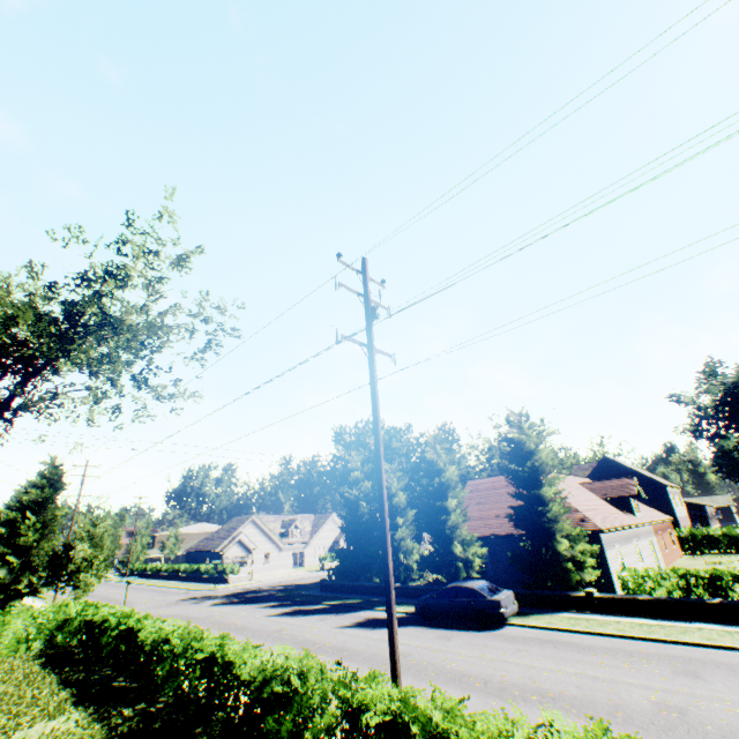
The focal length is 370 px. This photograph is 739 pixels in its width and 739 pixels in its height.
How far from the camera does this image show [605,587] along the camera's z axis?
66.6ft

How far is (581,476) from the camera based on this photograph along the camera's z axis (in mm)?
51938

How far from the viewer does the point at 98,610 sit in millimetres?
16125

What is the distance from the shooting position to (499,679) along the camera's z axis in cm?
1073

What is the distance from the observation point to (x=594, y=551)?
64.2ft

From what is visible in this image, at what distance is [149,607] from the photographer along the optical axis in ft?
92.0

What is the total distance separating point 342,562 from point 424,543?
56518mm

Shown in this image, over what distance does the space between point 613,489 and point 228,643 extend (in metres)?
32.0

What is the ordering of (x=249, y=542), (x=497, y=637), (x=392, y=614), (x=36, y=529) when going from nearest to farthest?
(x=392, y=614) → (x=497, y=637) → (x=36, y=529) → (x=249, y=542)

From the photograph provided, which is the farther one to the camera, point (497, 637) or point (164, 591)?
point (164, 591)

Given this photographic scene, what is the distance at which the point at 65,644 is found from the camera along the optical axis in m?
18.2

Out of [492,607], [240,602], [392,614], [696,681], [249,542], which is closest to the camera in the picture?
[392,614]

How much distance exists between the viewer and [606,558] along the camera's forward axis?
2058 cm

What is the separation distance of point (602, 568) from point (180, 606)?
94.1 ft

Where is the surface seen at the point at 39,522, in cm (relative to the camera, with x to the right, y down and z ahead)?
(-2731, 1267, 3061)

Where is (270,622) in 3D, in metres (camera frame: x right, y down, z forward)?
(-5.38, 13.80, 20.12)

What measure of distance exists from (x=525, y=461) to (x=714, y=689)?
1333 cm

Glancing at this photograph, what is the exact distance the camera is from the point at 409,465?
3378cm

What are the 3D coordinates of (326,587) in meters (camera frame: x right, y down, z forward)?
(-3.45, 17.35, 29.45)

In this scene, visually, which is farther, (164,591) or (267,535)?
(267,535)

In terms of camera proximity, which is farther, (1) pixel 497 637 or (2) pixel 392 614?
(1) pixel 497 637

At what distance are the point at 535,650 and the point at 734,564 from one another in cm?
2857

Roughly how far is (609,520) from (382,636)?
55.7 feet
